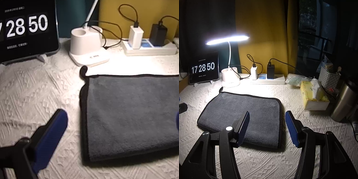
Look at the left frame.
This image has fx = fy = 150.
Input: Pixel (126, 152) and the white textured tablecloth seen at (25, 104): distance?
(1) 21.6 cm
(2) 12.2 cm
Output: (1) 21.6 cm
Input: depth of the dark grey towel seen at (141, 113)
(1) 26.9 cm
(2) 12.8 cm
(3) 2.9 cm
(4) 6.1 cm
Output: (1) 26.9 cm
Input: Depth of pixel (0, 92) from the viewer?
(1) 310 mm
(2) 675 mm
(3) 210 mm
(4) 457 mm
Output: (1) 310 mm
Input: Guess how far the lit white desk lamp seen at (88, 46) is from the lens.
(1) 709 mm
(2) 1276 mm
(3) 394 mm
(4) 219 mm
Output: (3) 394 mm
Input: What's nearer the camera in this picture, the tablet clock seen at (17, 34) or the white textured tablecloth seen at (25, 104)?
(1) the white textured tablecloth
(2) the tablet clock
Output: (1) the white textured tablecloth
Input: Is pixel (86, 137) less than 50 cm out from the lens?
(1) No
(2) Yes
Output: (2) Yes
